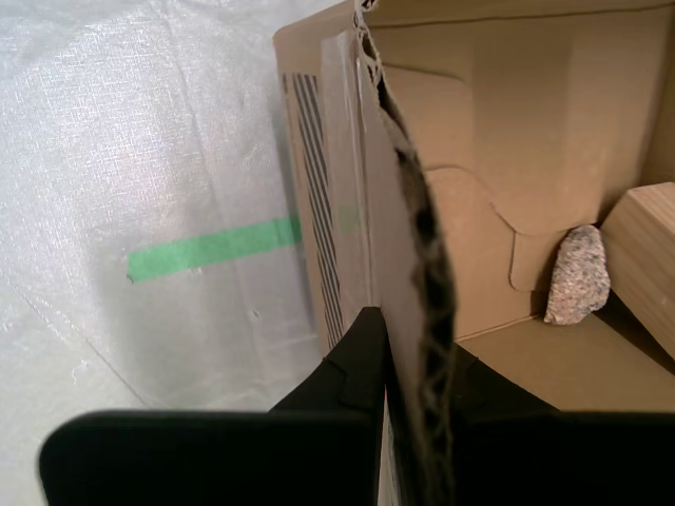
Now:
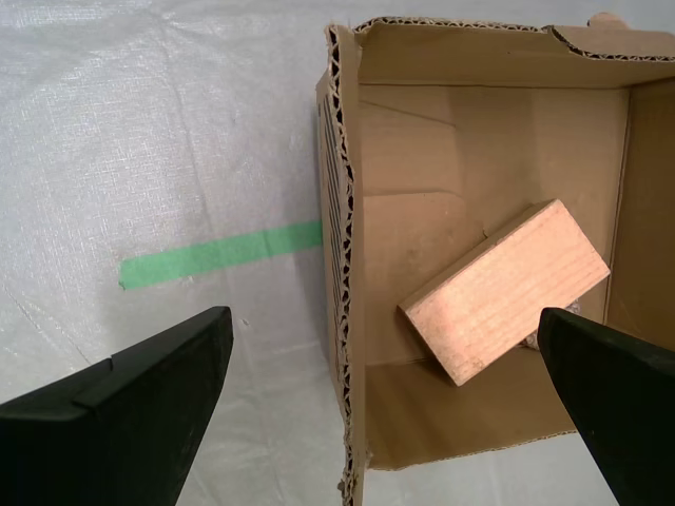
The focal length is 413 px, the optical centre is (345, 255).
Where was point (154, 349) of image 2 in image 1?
on the gripper
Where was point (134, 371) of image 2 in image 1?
on the gripper
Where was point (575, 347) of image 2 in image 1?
on the gripper
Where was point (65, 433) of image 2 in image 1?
on the gripper
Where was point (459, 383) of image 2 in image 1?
moved
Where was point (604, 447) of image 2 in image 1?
on the gripper
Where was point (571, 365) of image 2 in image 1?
on the gripper
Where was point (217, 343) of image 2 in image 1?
on the gripper
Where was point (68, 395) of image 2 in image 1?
on the gripper
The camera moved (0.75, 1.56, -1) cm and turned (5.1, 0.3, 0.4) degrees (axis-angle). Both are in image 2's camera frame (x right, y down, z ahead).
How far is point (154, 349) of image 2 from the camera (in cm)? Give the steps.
Match in image 1: it moves with the camera, so can't triangulate
Depth by eye ≈ 7.7 cm
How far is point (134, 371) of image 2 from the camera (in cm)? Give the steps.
Match in image 1: it moves with the camera, so can't triangulate
Depth by eye ≈ 6.7 cm
